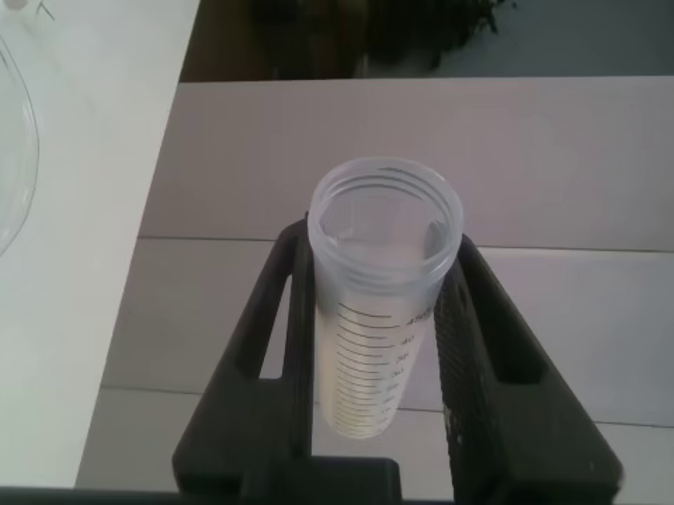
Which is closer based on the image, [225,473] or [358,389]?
[225,473]

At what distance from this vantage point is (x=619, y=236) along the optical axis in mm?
1118

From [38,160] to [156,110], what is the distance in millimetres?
145

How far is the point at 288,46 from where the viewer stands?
3.255 metres

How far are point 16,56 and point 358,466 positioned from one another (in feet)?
0.941

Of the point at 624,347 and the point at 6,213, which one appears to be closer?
the point at 6,213

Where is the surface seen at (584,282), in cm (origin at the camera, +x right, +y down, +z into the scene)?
(59.9, 7.3, 110.0)

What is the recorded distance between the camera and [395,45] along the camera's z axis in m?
3.517

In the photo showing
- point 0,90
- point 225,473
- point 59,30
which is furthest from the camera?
point 59,30

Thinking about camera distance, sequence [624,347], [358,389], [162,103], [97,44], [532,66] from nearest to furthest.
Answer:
[358,389] < [97,44] < [162,103] < [624,347] < [532,66]

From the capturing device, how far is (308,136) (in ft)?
3.689

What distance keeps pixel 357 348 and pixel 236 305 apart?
1030mm

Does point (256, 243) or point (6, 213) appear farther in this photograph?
point (256, 243)

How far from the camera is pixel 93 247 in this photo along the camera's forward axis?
306 millimetres

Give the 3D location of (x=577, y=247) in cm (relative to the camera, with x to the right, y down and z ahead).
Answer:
(59.5, -1.2, 112.5)

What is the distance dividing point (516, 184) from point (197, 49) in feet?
5.850

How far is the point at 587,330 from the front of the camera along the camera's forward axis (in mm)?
1061

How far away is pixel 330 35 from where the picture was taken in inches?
126.37

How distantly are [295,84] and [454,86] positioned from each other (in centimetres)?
38.0

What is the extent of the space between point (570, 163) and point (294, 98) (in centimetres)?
68.7

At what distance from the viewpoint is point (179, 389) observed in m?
1.033

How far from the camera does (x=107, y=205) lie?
0.322 metres

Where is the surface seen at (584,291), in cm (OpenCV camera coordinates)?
(59.6, 9.3, 109.3)
